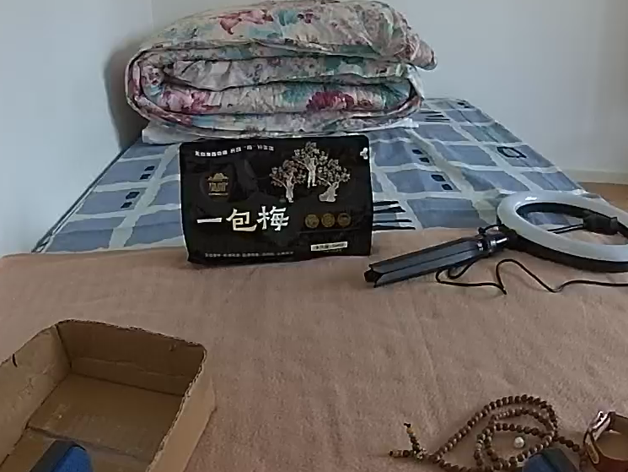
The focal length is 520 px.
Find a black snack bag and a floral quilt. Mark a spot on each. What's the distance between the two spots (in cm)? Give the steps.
Black snack bag: pixel (259, 200), depth ≈ 62.7 cm
Floral quilt: pixel (278, 67), depth ≈ 114.8 cm
Offset in the image plane ≈ 42.9 cm
Depth offset = 114.8 - 62.7 = 52.1 cm
Distance = √(offset in the image plane² + depth offset²) = √(42.9² + 52.1²) = 67.5 cm
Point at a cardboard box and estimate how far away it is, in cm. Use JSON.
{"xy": [132, 394], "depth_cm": 44.8}
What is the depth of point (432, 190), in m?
0.896
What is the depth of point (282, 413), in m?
0.437
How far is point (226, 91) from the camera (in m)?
1.159
